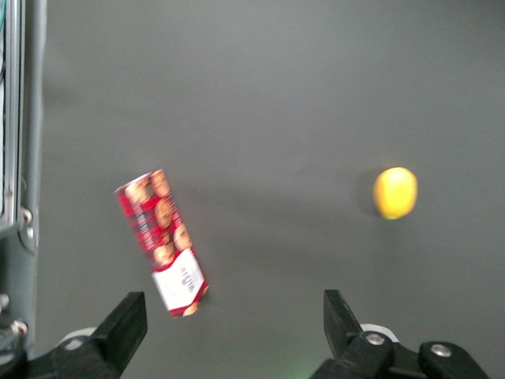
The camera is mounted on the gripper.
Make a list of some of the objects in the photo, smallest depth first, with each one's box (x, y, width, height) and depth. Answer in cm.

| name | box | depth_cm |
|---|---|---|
| yellow lemon | [373, 167, 44, 53] | 46.9 |
| red cracker box | [114, 170, 94, 147] | 49.0 |

